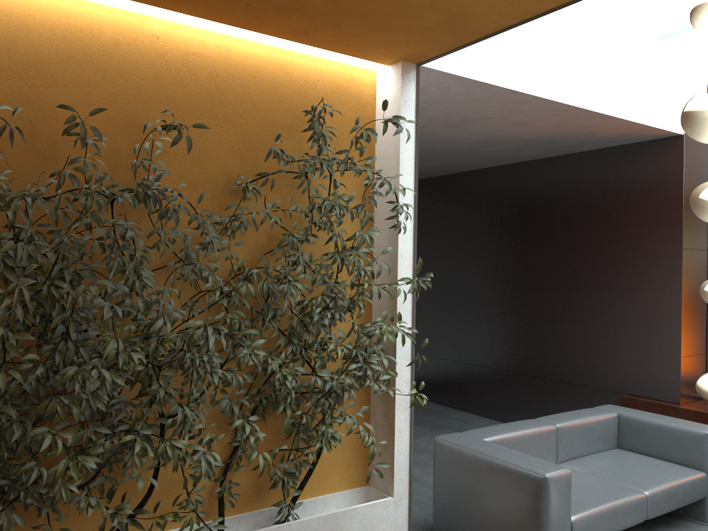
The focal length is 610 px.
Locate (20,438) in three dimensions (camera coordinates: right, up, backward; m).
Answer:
(-1.42, -0.74, -2.61)

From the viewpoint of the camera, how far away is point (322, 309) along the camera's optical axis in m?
3.27

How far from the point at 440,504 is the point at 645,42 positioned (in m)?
4.05

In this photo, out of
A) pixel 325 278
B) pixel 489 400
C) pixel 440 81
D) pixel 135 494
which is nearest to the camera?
pixel 135 494

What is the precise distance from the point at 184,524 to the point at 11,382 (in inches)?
41.8

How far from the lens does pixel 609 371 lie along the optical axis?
5.99m

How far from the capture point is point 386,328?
3.36 metres

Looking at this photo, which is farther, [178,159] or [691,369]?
[691,369]

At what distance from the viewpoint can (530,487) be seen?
337 centimetres

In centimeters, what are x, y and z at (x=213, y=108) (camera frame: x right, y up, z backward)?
(-75, 83, -325)

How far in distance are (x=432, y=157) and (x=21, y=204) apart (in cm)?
475

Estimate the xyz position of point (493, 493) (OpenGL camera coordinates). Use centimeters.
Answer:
(81, -133, -358)

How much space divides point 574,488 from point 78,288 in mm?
3158

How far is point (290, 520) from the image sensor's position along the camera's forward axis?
333cm

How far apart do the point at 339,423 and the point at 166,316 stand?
119 centimetres

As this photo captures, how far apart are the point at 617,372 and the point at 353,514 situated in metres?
3.55

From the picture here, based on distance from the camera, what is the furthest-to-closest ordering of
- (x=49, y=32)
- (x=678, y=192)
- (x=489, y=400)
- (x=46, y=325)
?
(x=489, y=400) → (x=678, y=192) → (x=49, y=32) → (x=46, y=325)

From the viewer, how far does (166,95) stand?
3.12 meters

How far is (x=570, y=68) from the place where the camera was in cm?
455

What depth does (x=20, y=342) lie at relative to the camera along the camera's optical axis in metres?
2.52

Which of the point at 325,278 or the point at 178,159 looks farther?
the point at 325,278

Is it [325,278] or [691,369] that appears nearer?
[325,278]

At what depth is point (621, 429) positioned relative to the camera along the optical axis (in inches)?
189
